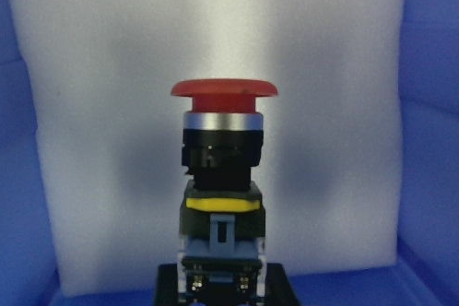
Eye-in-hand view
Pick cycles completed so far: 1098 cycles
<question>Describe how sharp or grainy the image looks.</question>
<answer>The image is somewhat soft and grainy, with little fine detail.</answer>
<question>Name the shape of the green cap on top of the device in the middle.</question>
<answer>The cap is red, not green; it's mushroom-shaped.</answer>
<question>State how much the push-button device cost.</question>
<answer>I can't tell what the device cost from a photo.</answer>
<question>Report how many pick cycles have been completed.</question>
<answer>So far, 1098 pick cycles have been completed.</answer>
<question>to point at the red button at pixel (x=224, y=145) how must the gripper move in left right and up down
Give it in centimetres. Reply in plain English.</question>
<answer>In the plane at right angles to the fingers, the tool must move to align with the red button at pixel (x=224, y=145) by 0.0 cm right and 5.7 cm up.</answer>
